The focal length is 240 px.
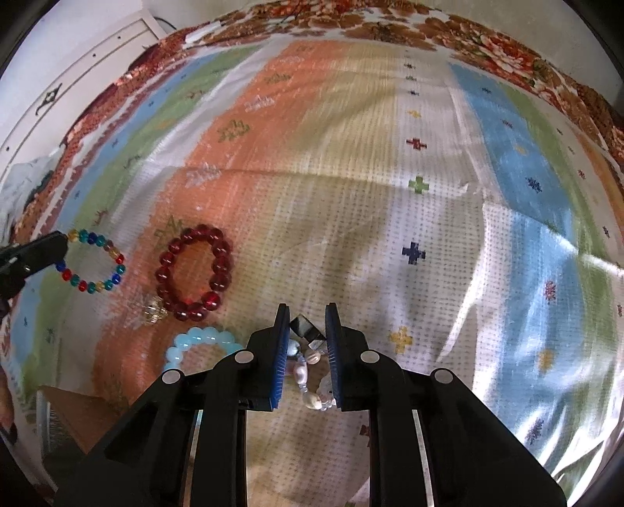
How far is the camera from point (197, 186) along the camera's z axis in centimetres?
20.3

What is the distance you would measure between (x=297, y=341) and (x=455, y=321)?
101 mm

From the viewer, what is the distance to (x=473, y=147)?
0.621 ft

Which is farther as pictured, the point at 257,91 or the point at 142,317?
the point at 257,91

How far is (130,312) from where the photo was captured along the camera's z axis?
156 mm

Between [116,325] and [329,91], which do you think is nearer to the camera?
[116,325]

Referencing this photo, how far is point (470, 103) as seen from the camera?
229 mm

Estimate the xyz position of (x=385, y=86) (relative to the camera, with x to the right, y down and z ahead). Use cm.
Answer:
(9.8, -22.2, 24.7)

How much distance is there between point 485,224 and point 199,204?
9.38 inches

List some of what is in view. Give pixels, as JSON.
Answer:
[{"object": "multicoloured bead bracelet", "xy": [94, 261]}, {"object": "pastel shell-and-pearl bracelet", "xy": [308, 374]}]

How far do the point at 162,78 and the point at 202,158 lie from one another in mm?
476

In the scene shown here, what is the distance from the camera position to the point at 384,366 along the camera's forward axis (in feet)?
0.245

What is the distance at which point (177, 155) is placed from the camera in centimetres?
23.0

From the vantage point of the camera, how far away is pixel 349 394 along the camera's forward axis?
68mm

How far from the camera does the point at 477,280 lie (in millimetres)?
136

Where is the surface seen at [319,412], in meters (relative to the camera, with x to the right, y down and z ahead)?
(0.005, 0.091, 0.119)

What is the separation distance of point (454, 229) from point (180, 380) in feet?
0.601

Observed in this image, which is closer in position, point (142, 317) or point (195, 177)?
point (142, 317)
